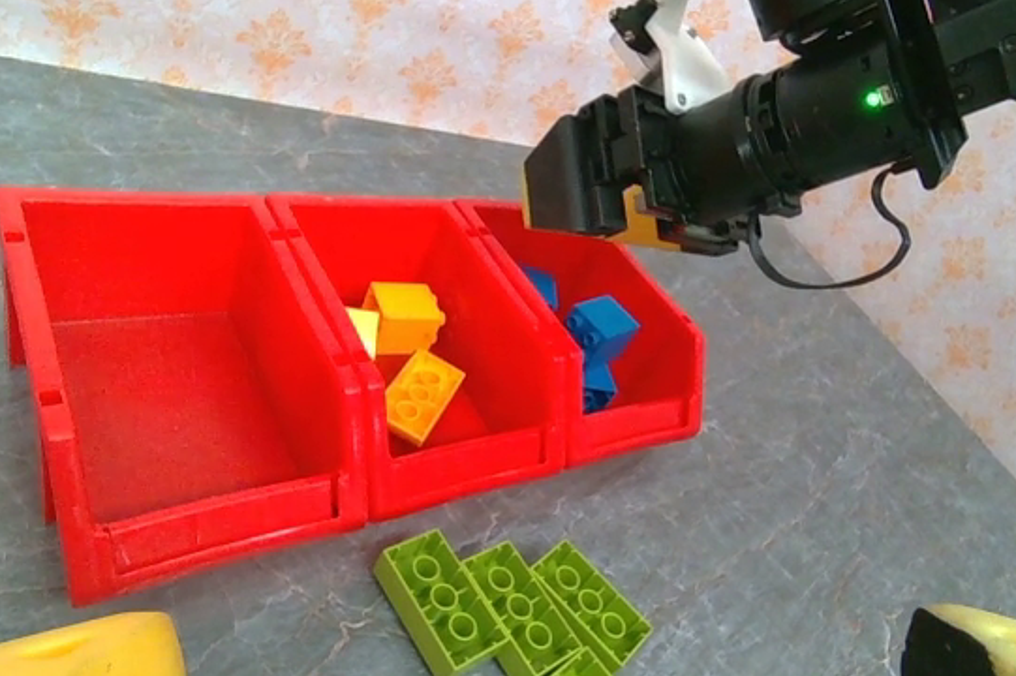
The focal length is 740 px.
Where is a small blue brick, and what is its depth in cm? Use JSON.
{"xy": [601, 325], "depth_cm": 46.0}
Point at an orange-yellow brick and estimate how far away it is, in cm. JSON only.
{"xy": [427, 382], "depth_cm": 43.0}
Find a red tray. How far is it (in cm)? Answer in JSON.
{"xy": [213, 432], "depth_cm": 36.9}
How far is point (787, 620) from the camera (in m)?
0.45
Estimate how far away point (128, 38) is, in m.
0.56
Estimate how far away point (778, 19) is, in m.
0.30
